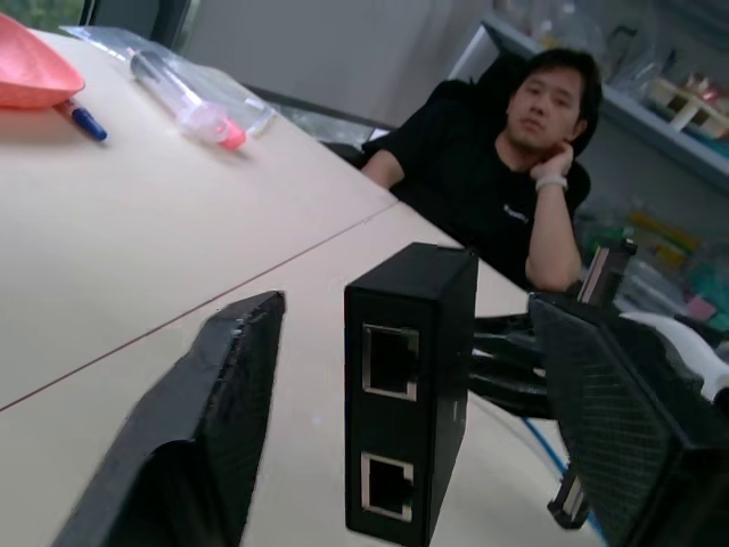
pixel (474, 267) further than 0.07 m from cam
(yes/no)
yes
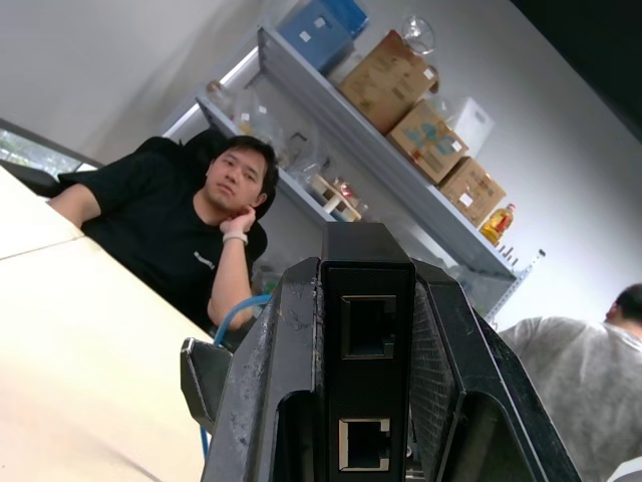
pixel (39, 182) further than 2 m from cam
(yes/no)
no
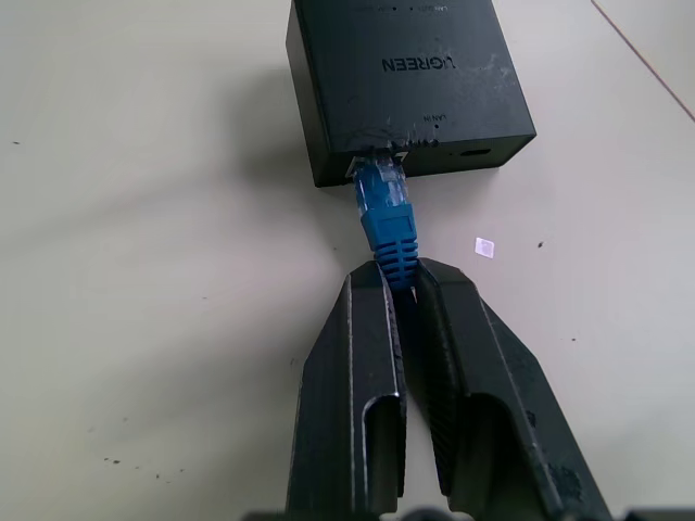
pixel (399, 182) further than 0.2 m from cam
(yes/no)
no
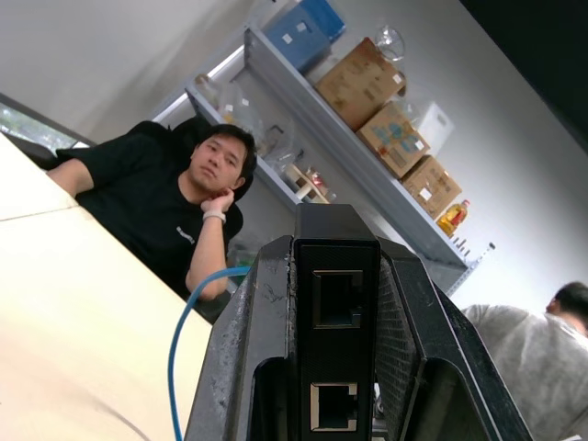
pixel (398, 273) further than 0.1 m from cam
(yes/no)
no
